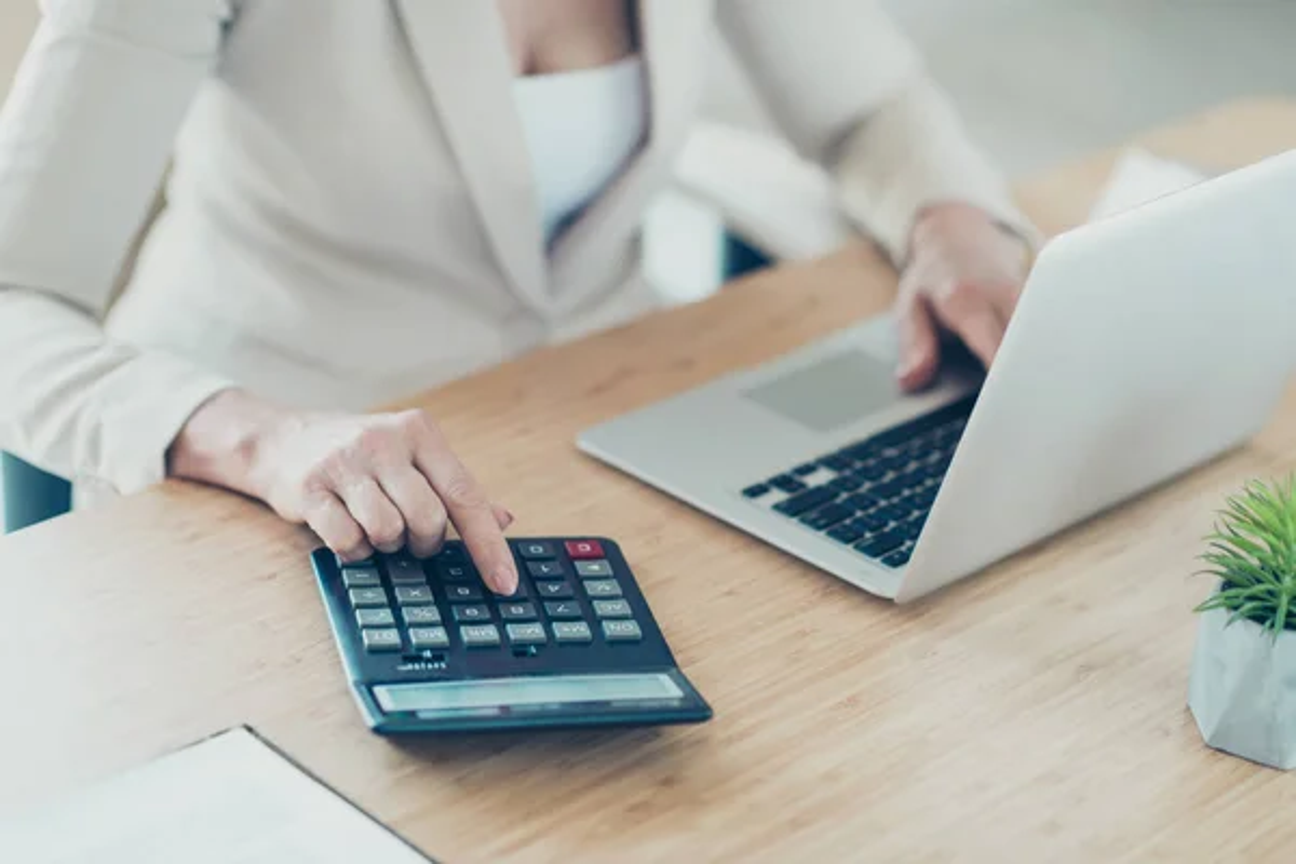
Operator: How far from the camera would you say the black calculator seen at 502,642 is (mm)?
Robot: 1232 millimeters
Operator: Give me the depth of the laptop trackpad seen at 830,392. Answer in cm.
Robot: 152.2 centimeters
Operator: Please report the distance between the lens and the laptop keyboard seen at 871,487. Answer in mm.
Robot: 1406 millimeters
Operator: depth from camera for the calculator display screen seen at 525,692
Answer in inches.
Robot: 47.3 inches
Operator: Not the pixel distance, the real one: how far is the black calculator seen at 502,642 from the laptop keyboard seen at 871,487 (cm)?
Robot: 25.8 centimeters
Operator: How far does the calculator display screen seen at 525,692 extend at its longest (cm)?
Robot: 13.1 centimeters
